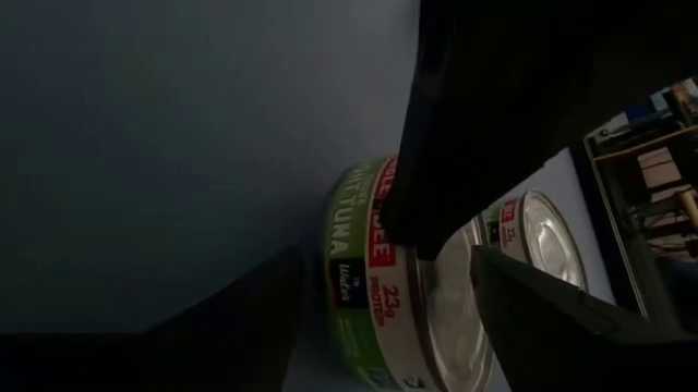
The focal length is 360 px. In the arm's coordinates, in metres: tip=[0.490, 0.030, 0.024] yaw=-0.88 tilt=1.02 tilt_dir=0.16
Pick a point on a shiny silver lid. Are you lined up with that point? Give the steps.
Shiny silver lid: at (456, 308)
Going straight down, the gripper lands at: (327, 278)
Error right in the picture ≈ 0.019 m
Error up in the picture ≈ -0.015 m
Picture right, in the arm's axes = (cos(yaw), sin(yaw)) = (cos(-0.88), sin(-0.88)) = (0.637, -0.771)
Picture up, in the arm's axes = (-sin(yaw), cos(yaw)) = (0.771, 0.637)
Move = error right × picture right + error up × picture up = 0.019 × (0.637, -0.771) + (-0.015) × (0.771, 0.637) = (0.001, -0.024) m
Goal = tip + move = (0.490, 0.030) + (0.001, -0.024) = (0.491, 0.006) m
Length of the move = √(0.001² + (-0.024)²) = 0.024 m
Lined up (within 0.02 m)? 0.024 ≥ 0.02, so no
